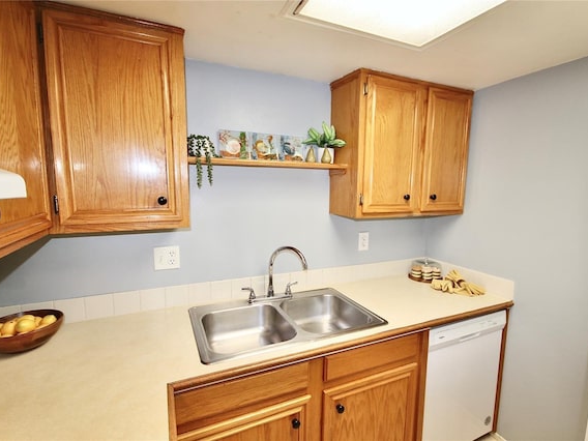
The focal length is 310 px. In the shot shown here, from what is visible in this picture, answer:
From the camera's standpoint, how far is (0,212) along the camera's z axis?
2.69ft

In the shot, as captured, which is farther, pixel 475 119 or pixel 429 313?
pixel 475 119

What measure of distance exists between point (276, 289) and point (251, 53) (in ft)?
4.21

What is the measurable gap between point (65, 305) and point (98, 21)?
122cm

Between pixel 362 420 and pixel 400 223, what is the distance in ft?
4.23

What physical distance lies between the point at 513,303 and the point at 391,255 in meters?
0.78

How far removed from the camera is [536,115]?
158 centimetres

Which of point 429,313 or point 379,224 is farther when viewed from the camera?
point 379,224

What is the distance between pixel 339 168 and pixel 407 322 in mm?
895

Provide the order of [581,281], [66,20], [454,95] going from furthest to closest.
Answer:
[454,95]
[581,281]
[66,20]

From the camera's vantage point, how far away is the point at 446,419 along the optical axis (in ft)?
5.37

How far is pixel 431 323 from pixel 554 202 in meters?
0.90

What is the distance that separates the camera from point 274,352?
1224mm

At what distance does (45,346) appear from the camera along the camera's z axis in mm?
1273

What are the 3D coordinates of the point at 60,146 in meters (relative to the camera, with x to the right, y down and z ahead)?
(-0.85, -0.27, 1.15)

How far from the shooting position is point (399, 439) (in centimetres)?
153

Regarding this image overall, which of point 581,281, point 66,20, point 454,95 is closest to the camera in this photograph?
point 66,20

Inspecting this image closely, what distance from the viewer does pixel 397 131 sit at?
1.73m

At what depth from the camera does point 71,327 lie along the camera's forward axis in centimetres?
143

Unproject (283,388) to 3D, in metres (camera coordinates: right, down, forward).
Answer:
(-0.04, 0.68, 1.24)

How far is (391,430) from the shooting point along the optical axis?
4.94 feet

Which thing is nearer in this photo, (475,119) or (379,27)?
(379,27)

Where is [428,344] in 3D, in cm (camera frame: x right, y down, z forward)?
(68, 62, 151)
